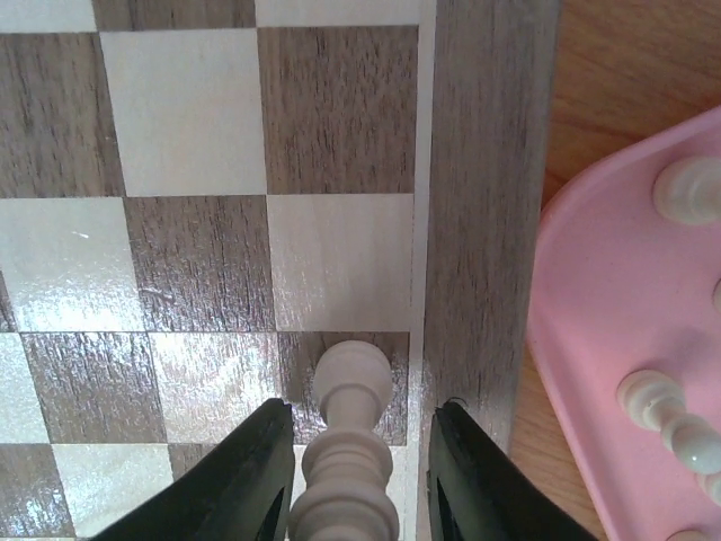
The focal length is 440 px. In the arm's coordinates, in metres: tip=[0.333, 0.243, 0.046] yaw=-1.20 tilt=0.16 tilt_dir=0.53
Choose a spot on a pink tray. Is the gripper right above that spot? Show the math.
Pink tray: pixel (626, 278)
Spot straight below the gripper: (366, 426)
Gap right in the picture ≈ 0.068 m
Gap up in the picture ≈ 0.024 m
Picture right, in the arm's axes = (cos(yaw), sin(yaw)) = (cos(-1.20), sin(-1.20)) = (0.362, -0.932)
Picture up, in the arm's axes = (-sin(yaw), cos(yaw)) = (0.932, 0.362)
Move = gap right × picture right + gap up × picture up = 0.068 × (0.362, -0.932) + 0.024 × (0.932, 0.362) = (0.047, -0.055) m
Goal = tip + move = (0.333, 0.243) + (0.047, -0.055) = (0.380, 0.188) m
Length of the move = √(0.047² + (-0.055)²) = 0.072 m
Lined up (within 0.02 m)? 0.072 ≥ 0.02, so no
